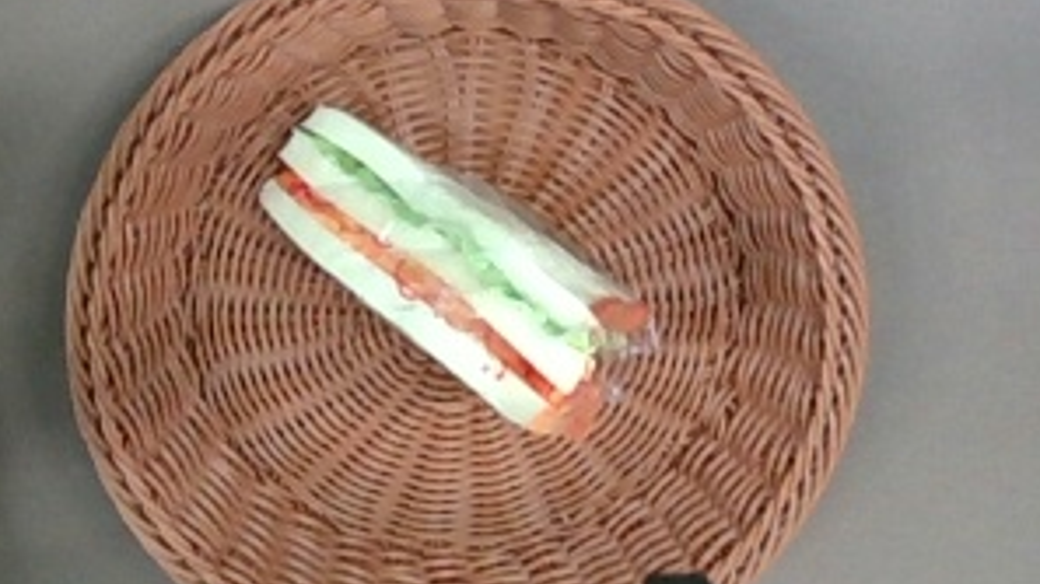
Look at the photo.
For a narrow frame that holds only half the photo, right or left, which half should go in so the part of the basket at (334,498) is excluded?
=> right
Suppose a life-size photo of the sandwich is scaled to the real-world size of the basket at (334,498). Does it get reduced?
=> no
Ignoring the half of the frame that the part of the basket at (334,498) is in, which half remains to look at, left or right?
=> right
